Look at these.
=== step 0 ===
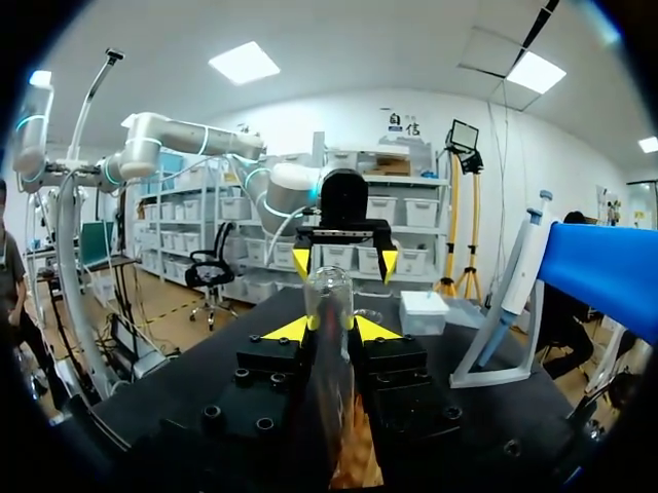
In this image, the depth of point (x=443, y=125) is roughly 2.0 m.
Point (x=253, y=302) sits 2.1 m from the camera.
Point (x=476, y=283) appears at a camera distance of 1.7 m.
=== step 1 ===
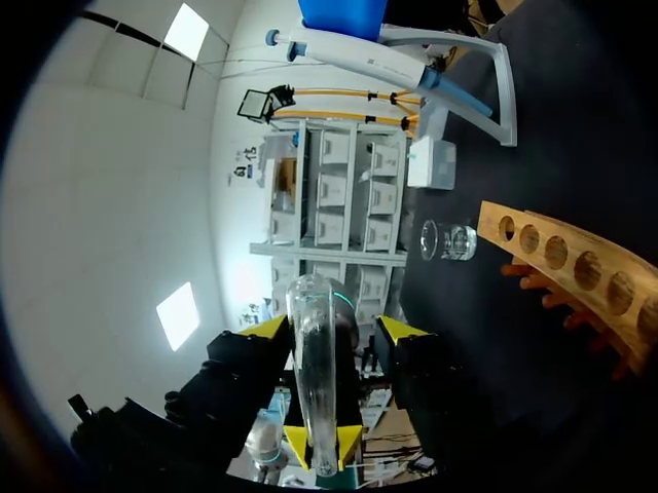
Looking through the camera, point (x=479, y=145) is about 0.3 m away.
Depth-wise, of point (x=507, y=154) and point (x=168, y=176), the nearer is point (x=507, y=154).
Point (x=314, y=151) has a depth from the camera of 2.1 m.
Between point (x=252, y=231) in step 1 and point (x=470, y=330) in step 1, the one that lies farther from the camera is point (x=252, y=231) in step 1.
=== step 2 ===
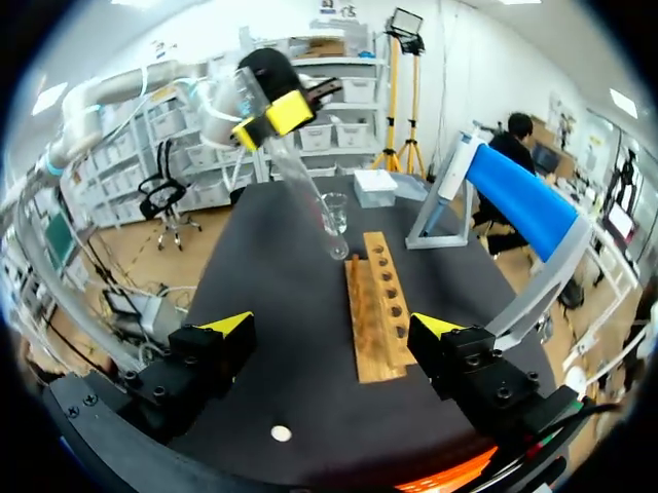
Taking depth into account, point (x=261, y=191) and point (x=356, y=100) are 1.4 m apart.
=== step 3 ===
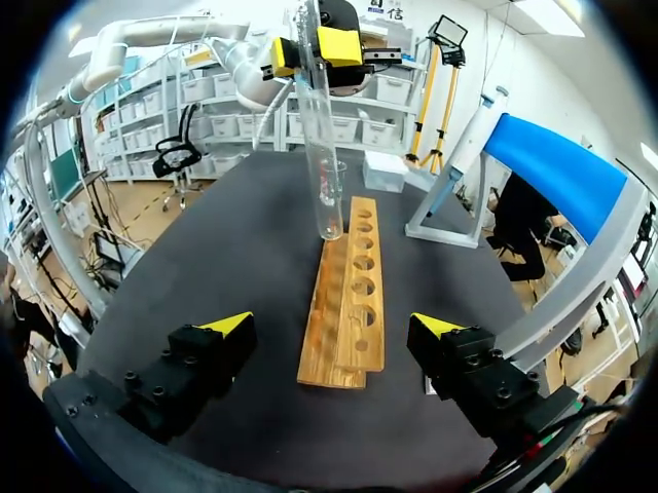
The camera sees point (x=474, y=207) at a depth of 2.2 m.
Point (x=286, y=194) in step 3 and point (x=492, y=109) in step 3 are 0.4 m apart.
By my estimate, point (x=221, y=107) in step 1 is 2.0 m from the camera.
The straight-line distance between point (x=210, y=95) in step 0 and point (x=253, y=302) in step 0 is 2.8 m.
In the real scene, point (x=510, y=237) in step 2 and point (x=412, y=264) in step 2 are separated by 1.5 m, point to point.
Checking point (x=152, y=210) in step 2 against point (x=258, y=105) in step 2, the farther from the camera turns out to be point (x=152, y=210) in step 2.
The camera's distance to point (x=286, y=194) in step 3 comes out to 0.5 m.
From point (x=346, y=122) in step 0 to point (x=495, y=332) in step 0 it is 2.5 m.
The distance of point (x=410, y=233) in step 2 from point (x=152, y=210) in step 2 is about 1.9 m.
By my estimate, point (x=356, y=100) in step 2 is 1.6 m from the camera.
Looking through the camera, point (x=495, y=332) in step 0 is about 0.2 m away.
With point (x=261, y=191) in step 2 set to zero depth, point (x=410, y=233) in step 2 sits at -0.3 m.
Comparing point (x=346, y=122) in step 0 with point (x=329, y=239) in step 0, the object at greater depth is point (x=346, y=122) in step 0.
